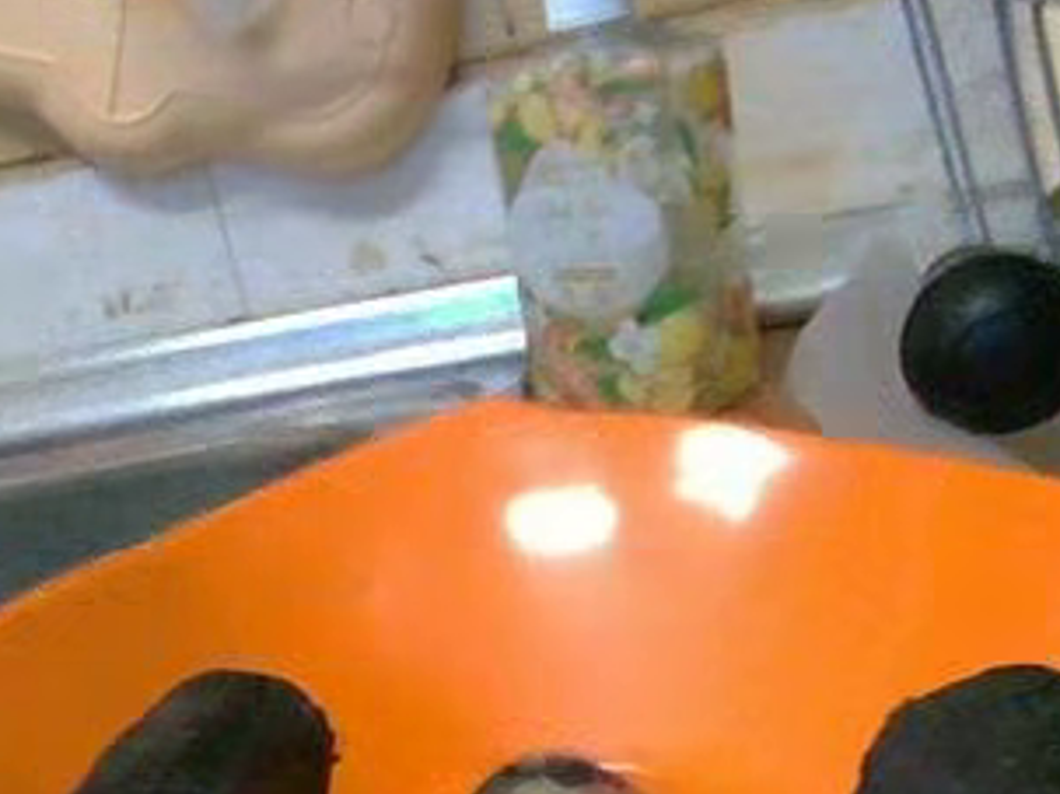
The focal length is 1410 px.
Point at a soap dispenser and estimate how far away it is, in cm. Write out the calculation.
Pixel: (613, 131)
Edge pixels: (494, 142), (730, 114)
Span in pixels = √((730 − 494)² + (142 − 114)²) = 238 px
Physical span ≈ 7.8 cm
Distance from the camera = focal length × physical span / span in pixels = 1410 × 7.8 / 238 = 46.2 cm
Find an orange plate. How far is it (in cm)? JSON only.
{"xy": [701, 606], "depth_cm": 26.4}
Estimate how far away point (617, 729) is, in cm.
26.5
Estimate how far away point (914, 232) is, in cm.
52.0
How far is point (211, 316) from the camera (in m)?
0.632
